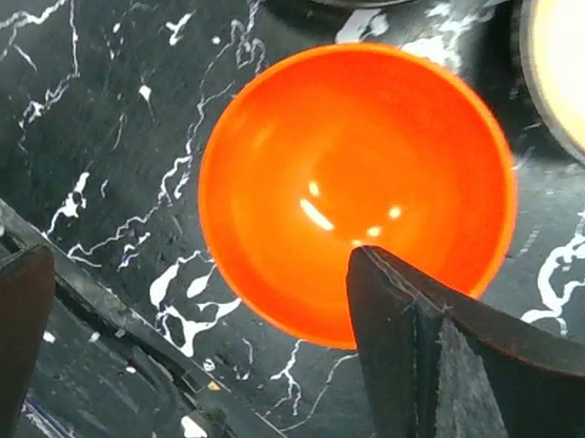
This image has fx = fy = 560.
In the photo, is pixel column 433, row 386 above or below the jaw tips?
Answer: Below
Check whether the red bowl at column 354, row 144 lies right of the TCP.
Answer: Yes
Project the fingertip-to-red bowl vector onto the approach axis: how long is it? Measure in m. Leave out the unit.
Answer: 0.078
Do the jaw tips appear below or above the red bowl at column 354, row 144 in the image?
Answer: Below
